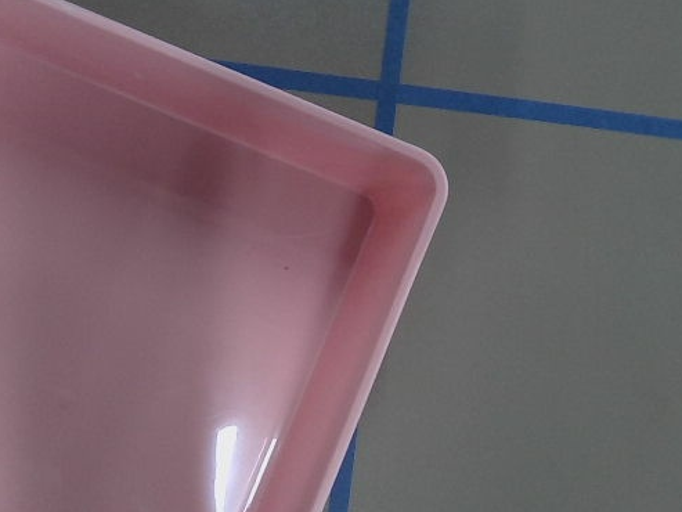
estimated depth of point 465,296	333 millimetres
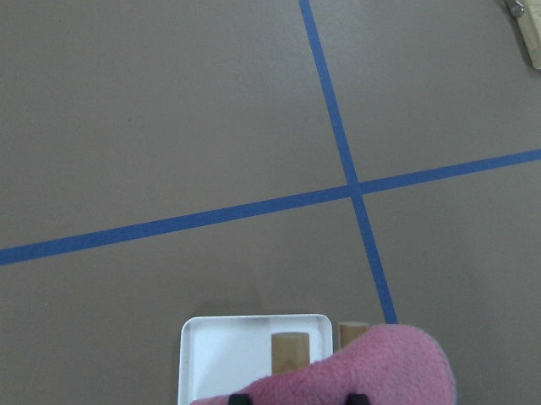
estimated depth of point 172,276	267 millimetres
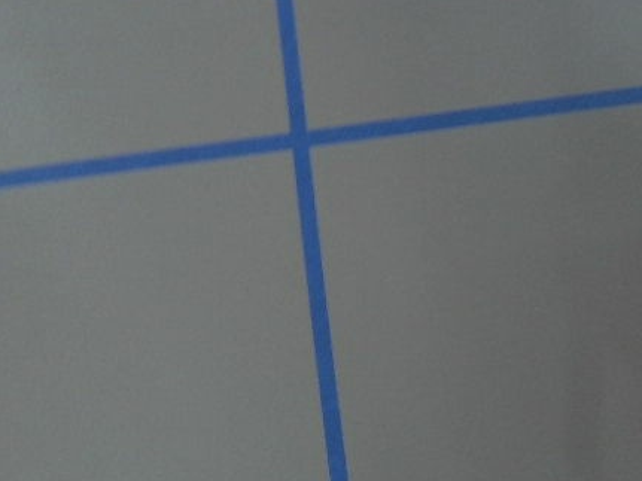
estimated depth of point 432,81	406 millimetres
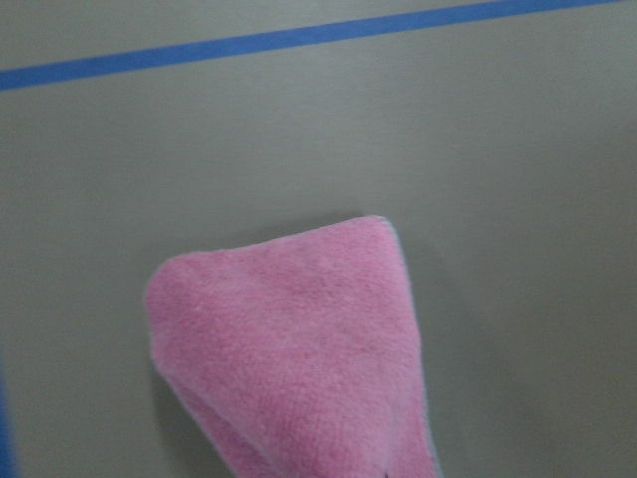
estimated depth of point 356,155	237 millimetres
